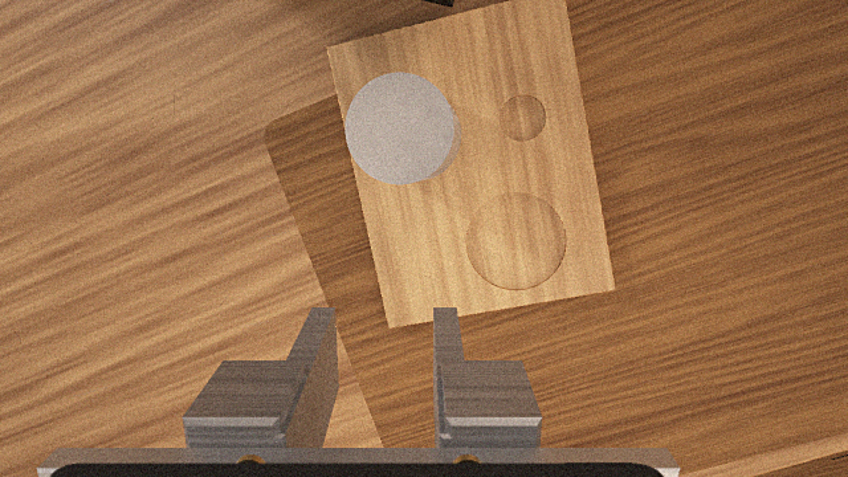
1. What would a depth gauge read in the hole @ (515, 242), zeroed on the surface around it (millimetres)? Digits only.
3
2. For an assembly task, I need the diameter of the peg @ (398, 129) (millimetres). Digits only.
42
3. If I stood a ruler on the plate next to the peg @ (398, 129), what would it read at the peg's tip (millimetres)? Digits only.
48
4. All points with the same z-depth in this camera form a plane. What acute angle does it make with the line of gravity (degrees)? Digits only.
79
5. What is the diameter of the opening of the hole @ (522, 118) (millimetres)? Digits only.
21
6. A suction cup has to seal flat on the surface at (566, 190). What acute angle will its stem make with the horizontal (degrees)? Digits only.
90
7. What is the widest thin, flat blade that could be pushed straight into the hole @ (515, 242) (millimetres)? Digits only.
47
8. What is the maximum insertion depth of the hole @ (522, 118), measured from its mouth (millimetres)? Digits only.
4
